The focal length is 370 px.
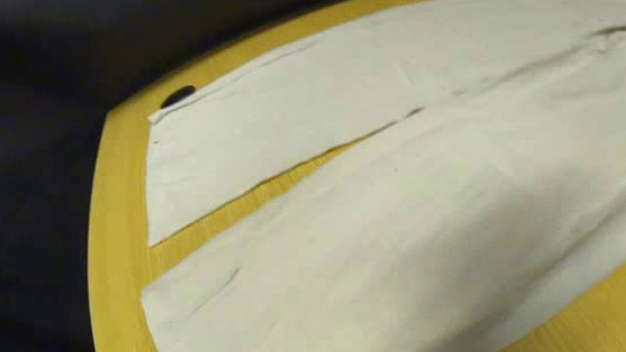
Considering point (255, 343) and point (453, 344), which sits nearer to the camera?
point (453, 344)

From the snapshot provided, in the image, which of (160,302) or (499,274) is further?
(160,302)

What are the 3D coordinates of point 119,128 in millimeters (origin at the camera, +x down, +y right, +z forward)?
(-79, -244, 414)

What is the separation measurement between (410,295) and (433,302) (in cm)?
1.3

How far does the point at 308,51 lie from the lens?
0.381 meters

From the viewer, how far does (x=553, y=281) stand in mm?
152

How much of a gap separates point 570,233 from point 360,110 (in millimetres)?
185

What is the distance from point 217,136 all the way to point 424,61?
0.199m

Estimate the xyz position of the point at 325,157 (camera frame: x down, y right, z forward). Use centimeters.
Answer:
(-1.5, 0.9, 26.1)

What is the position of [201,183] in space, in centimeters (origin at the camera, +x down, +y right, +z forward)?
(0.4, -9.0, 28.6)

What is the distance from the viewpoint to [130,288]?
244mm

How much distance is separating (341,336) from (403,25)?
363 millimetres

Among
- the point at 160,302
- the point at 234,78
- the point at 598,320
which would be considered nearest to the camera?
the point at 598,320

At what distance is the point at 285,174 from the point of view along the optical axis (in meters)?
0.263

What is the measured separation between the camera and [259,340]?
0.180 metres

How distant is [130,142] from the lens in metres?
0.378

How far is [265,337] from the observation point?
7.09 inches

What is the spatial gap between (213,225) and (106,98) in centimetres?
36.1

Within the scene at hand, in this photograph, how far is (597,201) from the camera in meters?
0.164

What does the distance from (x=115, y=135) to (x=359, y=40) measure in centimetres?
30.9

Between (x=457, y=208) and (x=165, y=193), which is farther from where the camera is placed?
(x=165, y=193)

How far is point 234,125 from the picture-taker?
1.062ft

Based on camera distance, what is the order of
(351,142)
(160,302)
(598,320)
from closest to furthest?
(598,320) < (160,302) < (351,142)
